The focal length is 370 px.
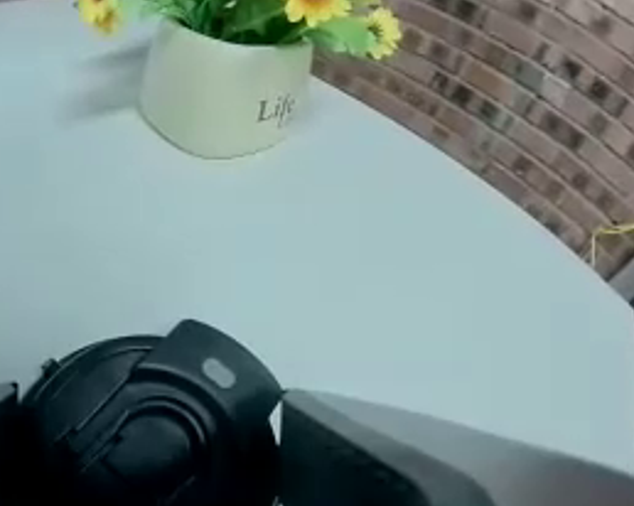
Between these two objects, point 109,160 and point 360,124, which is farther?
point 360,124

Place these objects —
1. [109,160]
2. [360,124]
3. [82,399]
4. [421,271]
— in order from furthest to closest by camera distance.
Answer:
[360,124] → [421,271] → [109,160] → [82,399]

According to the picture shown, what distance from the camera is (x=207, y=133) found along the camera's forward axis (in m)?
0.23

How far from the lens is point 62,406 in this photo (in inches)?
3.51

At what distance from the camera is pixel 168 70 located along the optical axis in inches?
8.14

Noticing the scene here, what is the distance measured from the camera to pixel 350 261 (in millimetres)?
226

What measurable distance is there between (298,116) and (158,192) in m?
0.17

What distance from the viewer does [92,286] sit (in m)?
0.15

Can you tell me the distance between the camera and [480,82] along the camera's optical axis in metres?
0.86

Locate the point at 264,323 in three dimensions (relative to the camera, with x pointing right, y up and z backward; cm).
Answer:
(-2.3, -3.3, -17.6)

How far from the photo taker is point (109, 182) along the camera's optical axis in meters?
0.19

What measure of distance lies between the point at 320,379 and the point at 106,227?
0.13m

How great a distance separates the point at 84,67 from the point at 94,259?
0.743 ft

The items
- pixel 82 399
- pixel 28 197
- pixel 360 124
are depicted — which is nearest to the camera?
pixel 82 399

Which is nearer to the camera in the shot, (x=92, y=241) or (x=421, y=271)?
(x=92, y=241)

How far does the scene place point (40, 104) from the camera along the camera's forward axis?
0.21 metres

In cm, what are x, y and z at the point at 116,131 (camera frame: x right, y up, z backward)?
(-13.3, 8.5, -22.1)

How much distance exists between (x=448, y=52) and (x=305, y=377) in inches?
36.44

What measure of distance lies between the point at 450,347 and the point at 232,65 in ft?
0.66

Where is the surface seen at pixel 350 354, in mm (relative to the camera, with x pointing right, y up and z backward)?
(17, -48, -185)

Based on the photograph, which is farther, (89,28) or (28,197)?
(89,28)

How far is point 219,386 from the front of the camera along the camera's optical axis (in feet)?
0.37

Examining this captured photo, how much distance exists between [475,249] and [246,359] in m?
0.22
